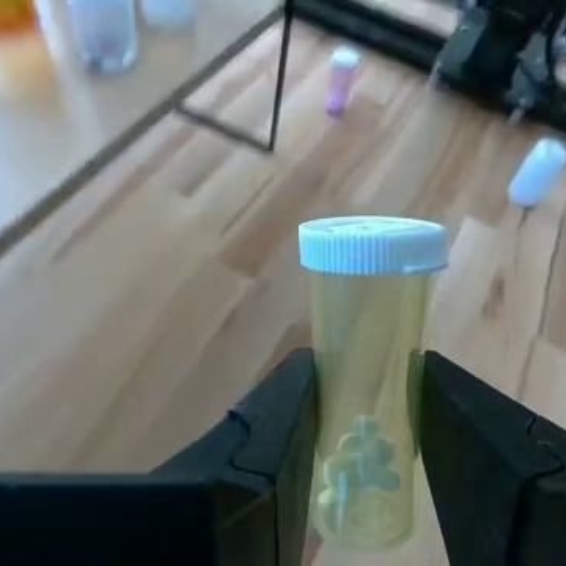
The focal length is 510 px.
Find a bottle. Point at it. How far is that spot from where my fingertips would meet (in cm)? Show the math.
Where the fingertips would meet: at (374, 376), depth ≈ 11.0 cm
Bottle: at (115, 44), depth ≈ 28.7 cm
Ahead = object depth - fingertip depth = 28.7 - 11.0 = 17.7 cm
Right of the fingertips ≈ -13.0 cm
Down from the fingertips ≈ -15.6 cm
Total distance = sqrt(ahead^2 + right^2 + down^2) = sqrt(17.7^2 + (-13.0)^2 + (-15.6)^2) = 26.9 cm
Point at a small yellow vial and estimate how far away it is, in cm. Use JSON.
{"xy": [371, 257], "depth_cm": 8.8}
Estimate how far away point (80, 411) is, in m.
0.33
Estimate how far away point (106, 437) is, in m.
0.32
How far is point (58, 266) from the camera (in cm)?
38.7
